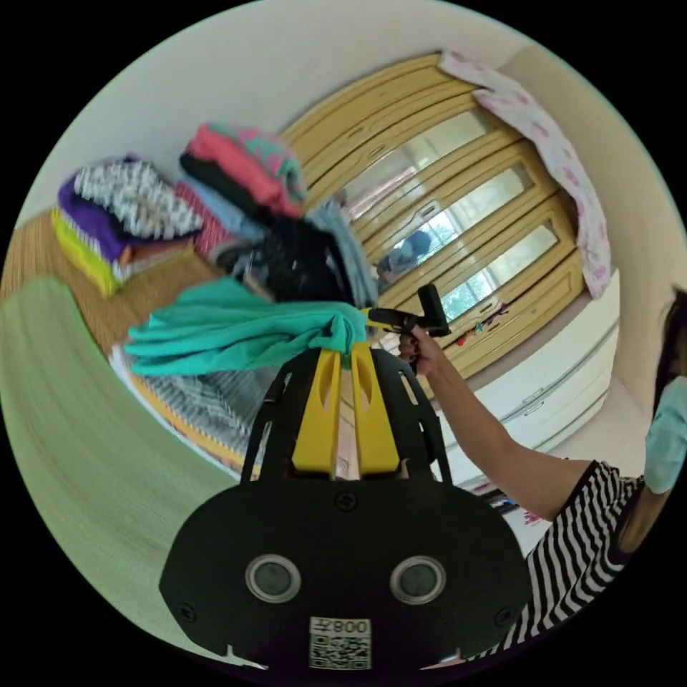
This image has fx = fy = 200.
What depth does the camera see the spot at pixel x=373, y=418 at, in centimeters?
8 centimeters.

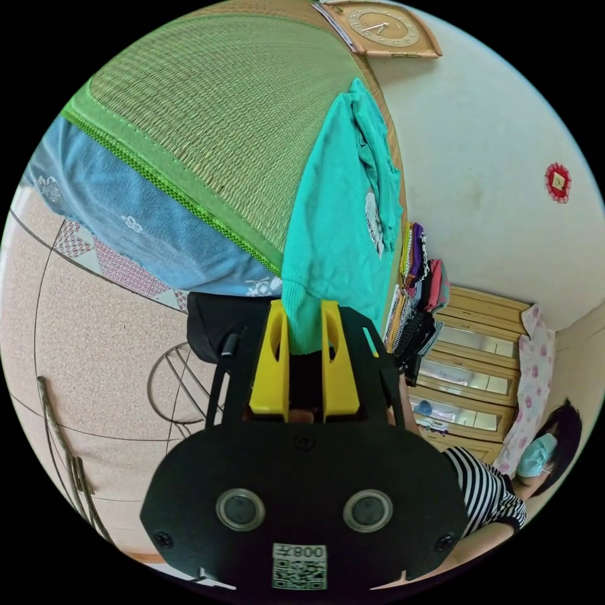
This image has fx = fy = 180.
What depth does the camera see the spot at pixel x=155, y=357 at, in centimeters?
52 centimeters.

